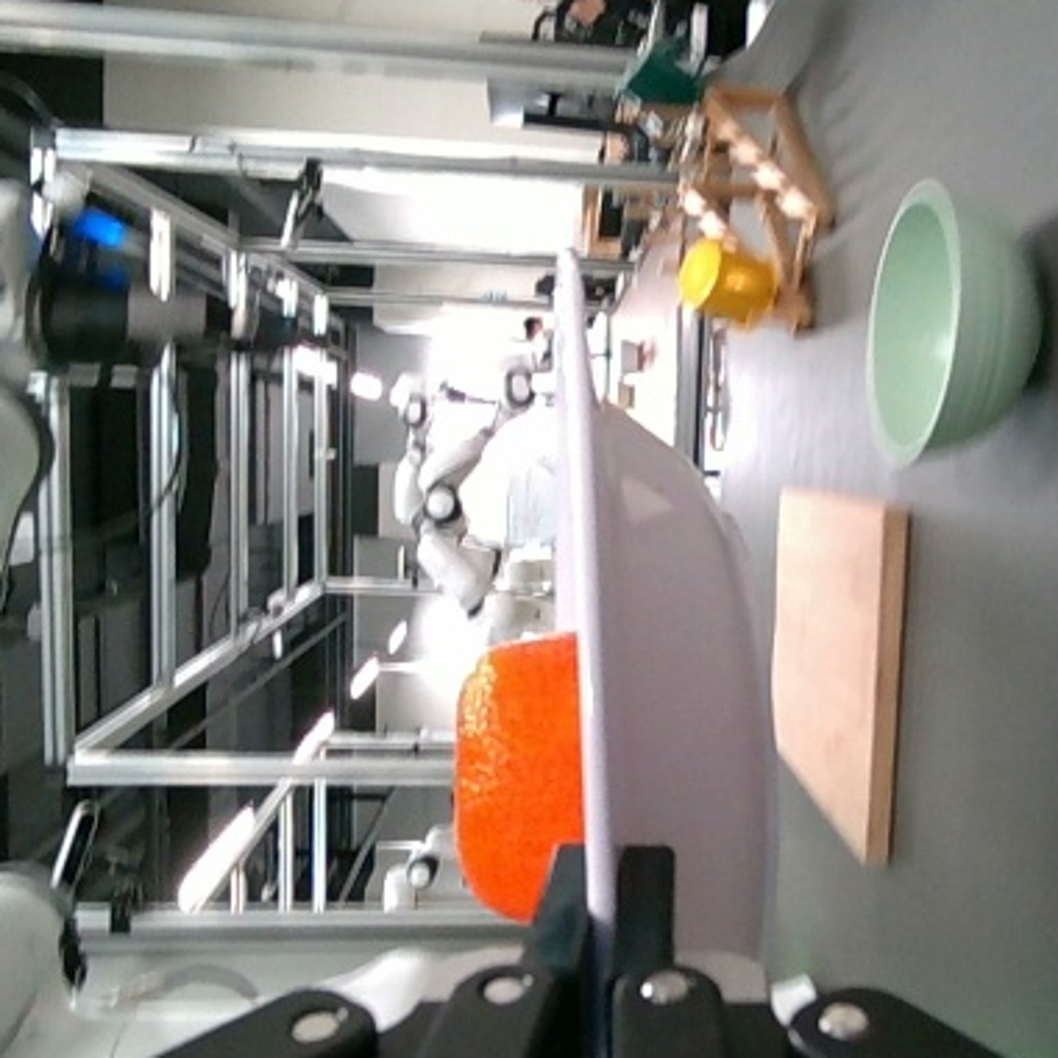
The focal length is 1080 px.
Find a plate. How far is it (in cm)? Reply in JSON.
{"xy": [669, 597], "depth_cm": 17.9}
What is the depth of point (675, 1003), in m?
0.116
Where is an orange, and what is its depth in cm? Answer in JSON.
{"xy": [519, 775], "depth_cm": 20.2}
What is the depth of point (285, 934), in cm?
147.5
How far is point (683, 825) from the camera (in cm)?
16.7
